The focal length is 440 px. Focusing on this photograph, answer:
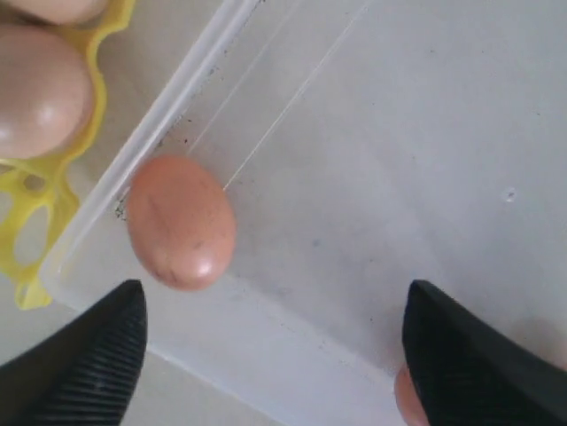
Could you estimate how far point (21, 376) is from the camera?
74mm

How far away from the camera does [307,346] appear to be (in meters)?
0.243

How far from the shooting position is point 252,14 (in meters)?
0.192

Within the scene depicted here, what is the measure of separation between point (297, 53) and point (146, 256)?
11.0cm

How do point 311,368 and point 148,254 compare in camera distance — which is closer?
point 148,254

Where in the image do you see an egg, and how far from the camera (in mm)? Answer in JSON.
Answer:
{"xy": [40, 101], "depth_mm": 134}

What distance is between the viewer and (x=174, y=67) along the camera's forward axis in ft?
0.640

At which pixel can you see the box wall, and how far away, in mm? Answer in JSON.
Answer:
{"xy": [267, 329], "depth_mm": 237}

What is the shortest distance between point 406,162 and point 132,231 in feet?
0.434

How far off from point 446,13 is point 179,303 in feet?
0.625

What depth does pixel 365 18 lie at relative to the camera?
19.7cm

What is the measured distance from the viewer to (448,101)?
0.211 metres

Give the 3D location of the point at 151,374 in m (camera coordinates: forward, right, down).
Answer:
(0.238, -0.070, 0.097)

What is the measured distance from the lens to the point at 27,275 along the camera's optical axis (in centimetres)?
17.7

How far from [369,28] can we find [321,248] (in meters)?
0.109

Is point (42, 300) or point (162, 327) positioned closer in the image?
point (42, 300)

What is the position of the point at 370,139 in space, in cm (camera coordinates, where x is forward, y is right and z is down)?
(21.2, 4.3, -2.7)

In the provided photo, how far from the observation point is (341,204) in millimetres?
221

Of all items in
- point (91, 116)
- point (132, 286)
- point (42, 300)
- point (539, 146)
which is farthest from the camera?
point (539, 146)
